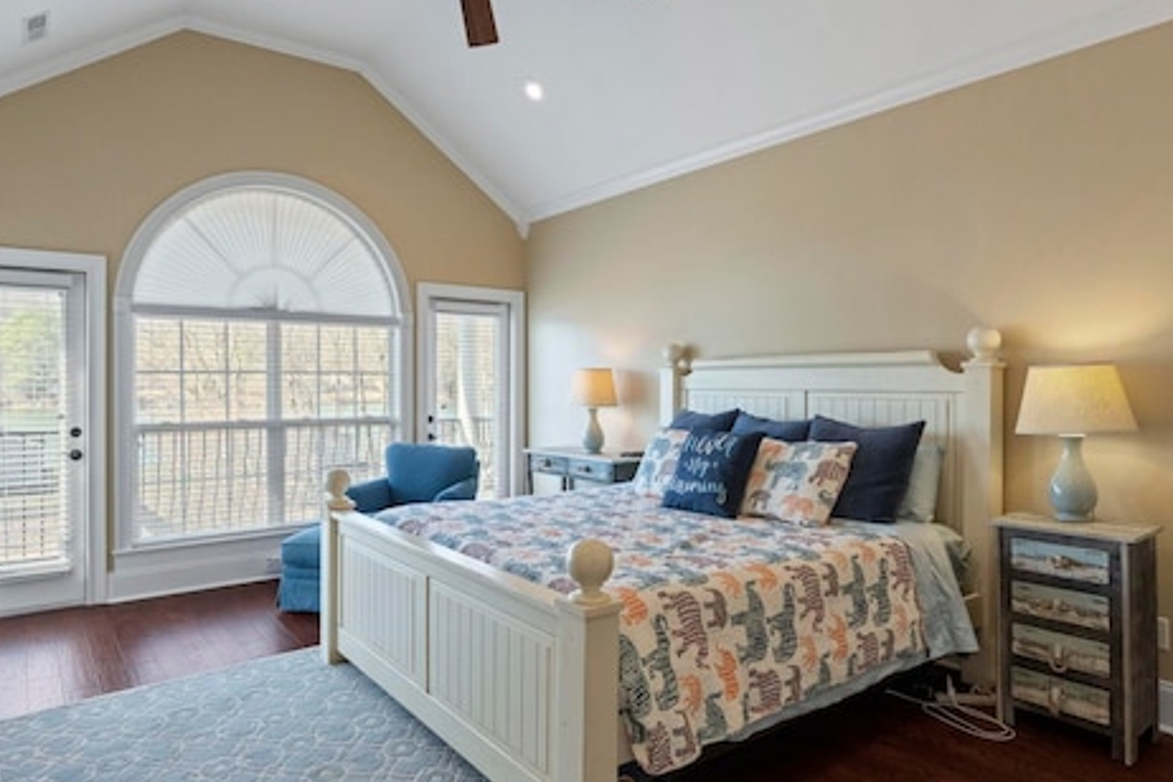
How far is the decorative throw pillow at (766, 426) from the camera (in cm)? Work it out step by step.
Edge pixels: (733, 421), (809, 432)
Real size ~ 36.5 cm
Size in the image = sqrt((809 - 733)**2 + (432 - 421)**2) = 77 px
Focal length ~ 770 px
Depth = focal length * real size / size in the image = 770 * 36.5 / 77 = 365.0 cm
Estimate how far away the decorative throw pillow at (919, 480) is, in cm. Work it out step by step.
Edge pixels: (928, 438), (916, 523)
Real size ~ 36.7 cm
Size in the image = sqrt((928 - 916)**2 + (523 - 438)**2) = 86 px
Depth = focal length * real size / size in the image = 770 * 36.7 / 86 = 328.6 cm
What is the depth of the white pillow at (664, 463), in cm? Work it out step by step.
Edge pixels: (672, 428), (646, 495)
Real size ~ 36.8 cm
Size in the image = sqrt((672 - 646)**2 + (495 - 428)**2) = 72 px
Depth = focal length * real size / size in the image = 770 * 36.8 / 72 = 393.6 cm
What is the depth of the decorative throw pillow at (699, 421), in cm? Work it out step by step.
Edge pixels: (670, 421), (736, 420)
Real size ~ 33.5 cm
Size in the image = sqrt((736 - 670)**2 + (421 - 420)**2) = 66 px
Depth = focal length * real size / size in the image = 770 * 33.5 / 66 = 390.8 cm
